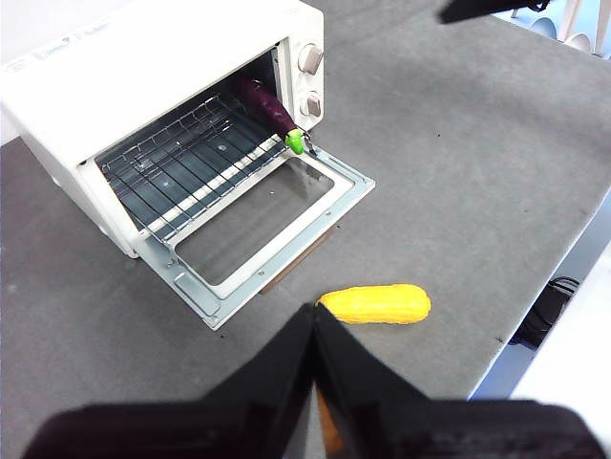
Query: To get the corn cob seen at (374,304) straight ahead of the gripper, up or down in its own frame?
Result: down
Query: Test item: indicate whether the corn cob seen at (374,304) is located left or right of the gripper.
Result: right
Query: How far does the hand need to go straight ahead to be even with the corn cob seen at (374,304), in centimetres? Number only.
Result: 33.0
